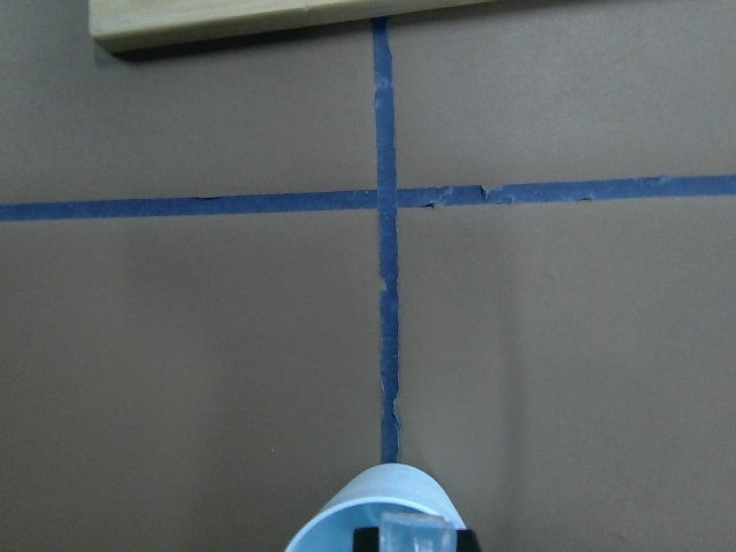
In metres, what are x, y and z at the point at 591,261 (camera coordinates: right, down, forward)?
(0.108, -0.006, 0.259)

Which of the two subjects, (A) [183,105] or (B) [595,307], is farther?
(A) [183,105]

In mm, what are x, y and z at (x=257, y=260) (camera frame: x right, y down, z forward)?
(-59, -7, 278)

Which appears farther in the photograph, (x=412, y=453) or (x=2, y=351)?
(x=2, y=351)

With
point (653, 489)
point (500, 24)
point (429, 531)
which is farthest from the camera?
point (500, 24)

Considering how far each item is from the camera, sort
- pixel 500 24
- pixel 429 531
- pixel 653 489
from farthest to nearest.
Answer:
pixel 500 24
pixel 653 489
pixel 429 531

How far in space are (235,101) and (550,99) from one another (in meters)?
0.164

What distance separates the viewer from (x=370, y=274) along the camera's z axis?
0.888 feet

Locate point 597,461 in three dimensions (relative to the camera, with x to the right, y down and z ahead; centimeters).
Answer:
(10.8, 8.9, 25.2)

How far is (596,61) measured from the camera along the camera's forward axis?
0.266 meters

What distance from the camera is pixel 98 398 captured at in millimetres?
282

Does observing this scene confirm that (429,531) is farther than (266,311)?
No

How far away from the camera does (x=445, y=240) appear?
268 millimetres

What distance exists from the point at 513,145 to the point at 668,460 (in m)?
0.168

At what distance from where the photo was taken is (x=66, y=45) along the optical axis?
30.1 centimetres

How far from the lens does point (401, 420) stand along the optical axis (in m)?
0.264

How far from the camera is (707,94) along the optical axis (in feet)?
0.850

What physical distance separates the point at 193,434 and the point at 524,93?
0.797 ft

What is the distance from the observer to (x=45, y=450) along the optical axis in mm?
283

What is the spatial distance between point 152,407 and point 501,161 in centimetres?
22.1

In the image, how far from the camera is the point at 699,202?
0.256 metres

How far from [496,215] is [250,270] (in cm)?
12.9
